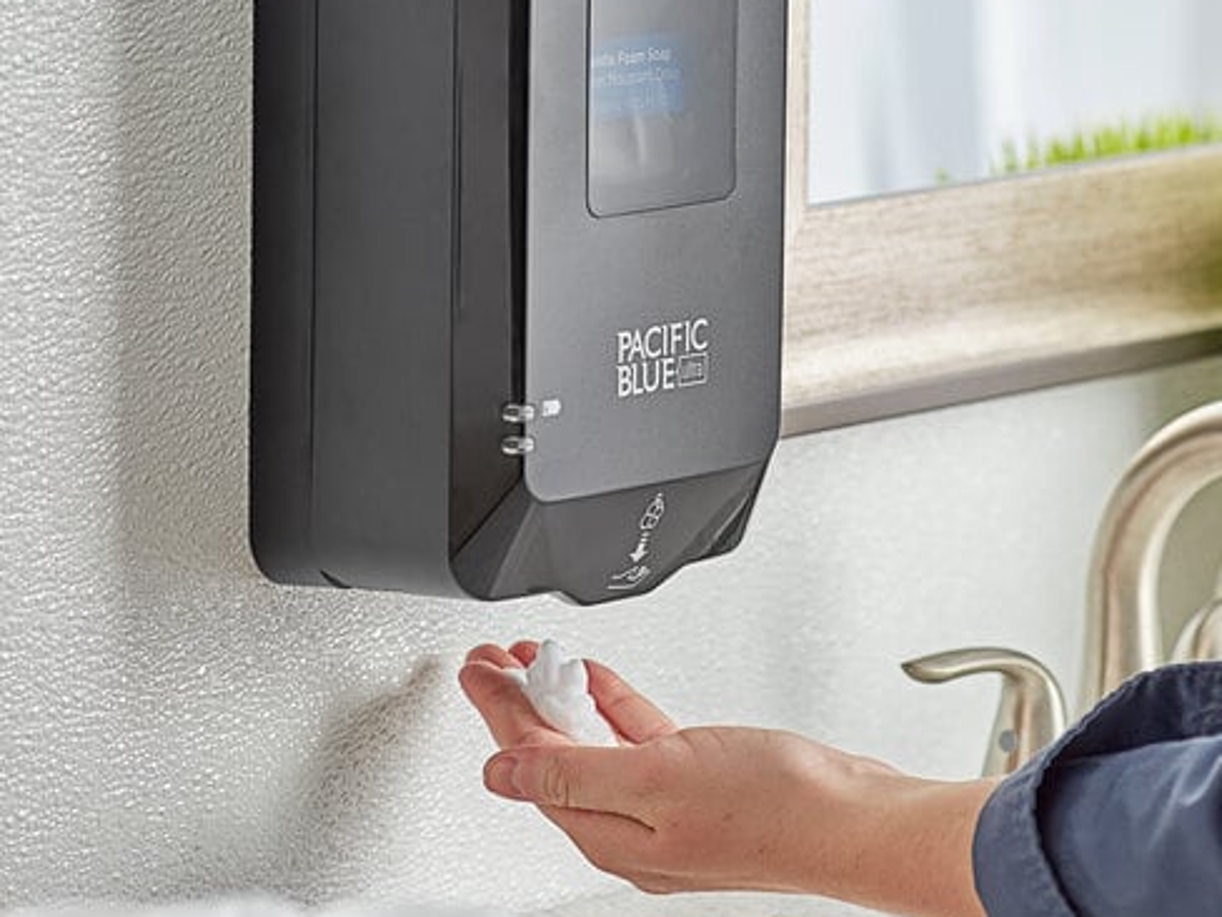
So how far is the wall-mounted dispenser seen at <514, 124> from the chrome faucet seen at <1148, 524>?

About 1.2 feet.

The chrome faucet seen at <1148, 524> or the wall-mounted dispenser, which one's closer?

The wall-mounted dispenser.

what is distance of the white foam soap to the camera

About 5.5 feet.

